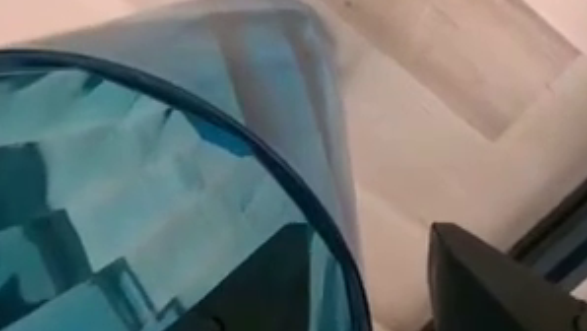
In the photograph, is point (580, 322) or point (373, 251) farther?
point (373, 251)

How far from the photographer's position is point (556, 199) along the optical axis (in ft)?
0.81

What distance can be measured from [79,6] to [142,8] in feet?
0.08

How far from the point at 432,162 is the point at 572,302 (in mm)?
175

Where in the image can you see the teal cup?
[67, 233]

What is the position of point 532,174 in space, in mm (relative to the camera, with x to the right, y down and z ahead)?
(93, 3, 245)

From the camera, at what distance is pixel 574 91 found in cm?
23.0

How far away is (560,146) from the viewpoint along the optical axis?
0.784 feet

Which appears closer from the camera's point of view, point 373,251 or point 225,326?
point 225,326

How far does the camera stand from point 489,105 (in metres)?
0.24

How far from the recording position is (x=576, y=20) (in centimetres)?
22.0

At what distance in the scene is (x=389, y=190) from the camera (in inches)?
10.03

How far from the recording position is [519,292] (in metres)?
0.08

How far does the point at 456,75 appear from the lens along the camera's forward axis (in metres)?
0.23

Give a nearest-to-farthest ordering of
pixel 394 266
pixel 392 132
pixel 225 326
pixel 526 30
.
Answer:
pixel 225 326, pixel 526 30, pixel 392 132, pixel 394 266

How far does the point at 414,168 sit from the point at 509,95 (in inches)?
1.79

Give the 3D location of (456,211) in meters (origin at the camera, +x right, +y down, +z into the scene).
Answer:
(0.065, 0.018, 0.255)

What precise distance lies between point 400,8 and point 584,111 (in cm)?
7.9
